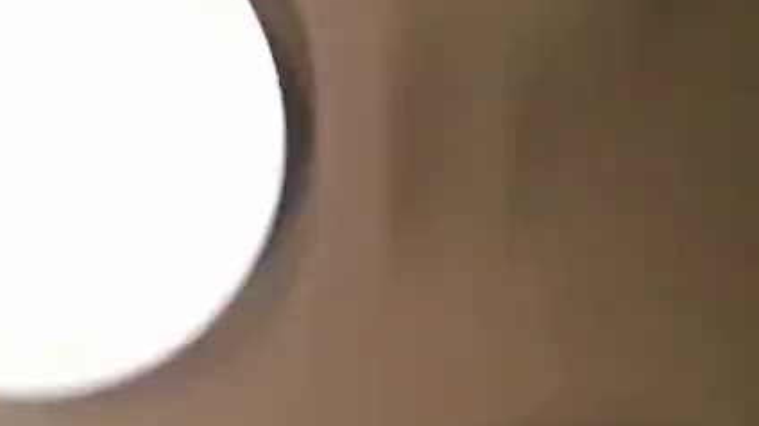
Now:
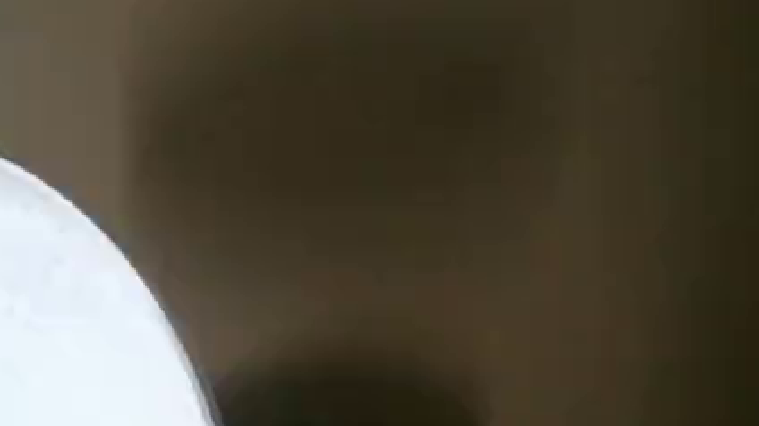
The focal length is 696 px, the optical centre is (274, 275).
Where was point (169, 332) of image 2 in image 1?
moved
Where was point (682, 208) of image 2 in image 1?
out of view
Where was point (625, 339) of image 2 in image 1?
out of view
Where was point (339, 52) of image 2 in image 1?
[531, 83]
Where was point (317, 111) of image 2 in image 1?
[506, 163]
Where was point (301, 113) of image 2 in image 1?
[485, 167]
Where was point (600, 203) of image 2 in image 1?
out of view
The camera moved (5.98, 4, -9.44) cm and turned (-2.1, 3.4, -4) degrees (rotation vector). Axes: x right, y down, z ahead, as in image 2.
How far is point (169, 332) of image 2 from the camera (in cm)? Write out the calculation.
Same point in image 1: it moved, so can't triangulate
Depth by eye ≈ 14.9 cm
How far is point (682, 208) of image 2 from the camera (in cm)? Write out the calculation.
Same point in image 1: out of view, so can't triangulate
Depth by eye ≈ 46.7 cm
